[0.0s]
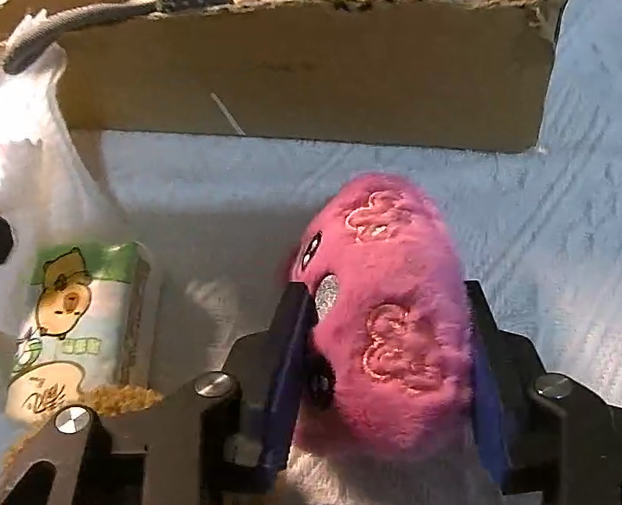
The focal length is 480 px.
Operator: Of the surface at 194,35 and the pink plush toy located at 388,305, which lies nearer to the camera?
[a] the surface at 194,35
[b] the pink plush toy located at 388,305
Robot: b
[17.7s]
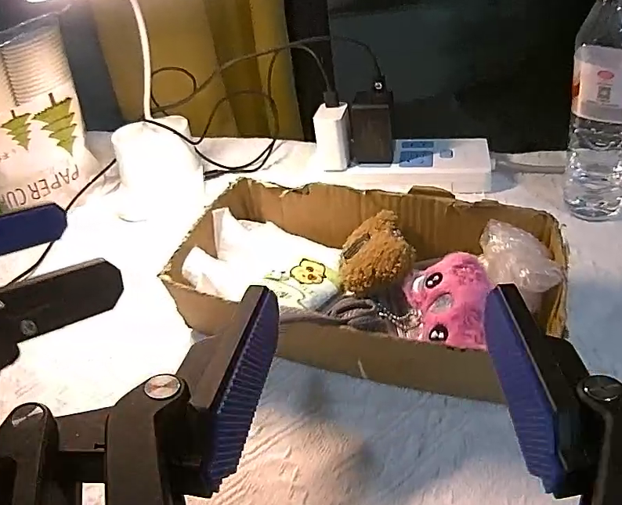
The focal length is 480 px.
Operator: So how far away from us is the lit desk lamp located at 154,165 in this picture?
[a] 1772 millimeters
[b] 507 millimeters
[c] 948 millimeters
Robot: b
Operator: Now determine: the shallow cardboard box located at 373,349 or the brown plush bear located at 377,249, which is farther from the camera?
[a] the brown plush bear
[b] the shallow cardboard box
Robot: a
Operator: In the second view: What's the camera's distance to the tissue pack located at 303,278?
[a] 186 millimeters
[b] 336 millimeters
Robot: b
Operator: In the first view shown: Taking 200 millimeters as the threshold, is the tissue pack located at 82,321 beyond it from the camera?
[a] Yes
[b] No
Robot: b
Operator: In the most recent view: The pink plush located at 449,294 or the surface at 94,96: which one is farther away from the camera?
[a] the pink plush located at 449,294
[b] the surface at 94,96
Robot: b
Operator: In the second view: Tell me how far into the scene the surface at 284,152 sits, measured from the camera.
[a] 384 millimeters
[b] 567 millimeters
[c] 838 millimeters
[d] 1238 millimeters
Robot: b
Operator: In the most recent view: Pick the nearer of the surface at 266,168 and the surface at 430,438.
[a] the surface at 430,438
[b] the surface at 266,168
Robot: a
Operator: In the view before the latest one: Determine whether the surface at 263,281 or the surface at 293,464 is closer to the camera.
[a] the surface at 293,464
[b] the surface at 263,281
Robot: a
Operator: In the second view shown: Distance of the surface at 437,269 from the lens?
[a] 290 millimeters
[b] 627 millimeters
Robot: a
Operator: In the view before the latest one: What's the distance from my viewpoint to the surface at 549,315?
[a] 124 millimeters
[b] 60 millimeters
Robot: a
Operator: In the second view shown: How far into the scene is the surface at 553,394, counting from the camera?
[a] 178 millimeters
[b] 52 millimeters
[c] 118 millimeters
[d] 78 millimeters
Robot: d
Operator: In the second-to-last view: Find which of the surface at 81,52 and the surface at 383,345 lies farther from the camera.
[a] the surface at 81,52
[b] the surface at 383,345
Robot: a
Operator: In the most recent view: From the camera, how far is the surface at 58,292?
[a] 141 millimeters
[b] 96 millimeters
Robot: a
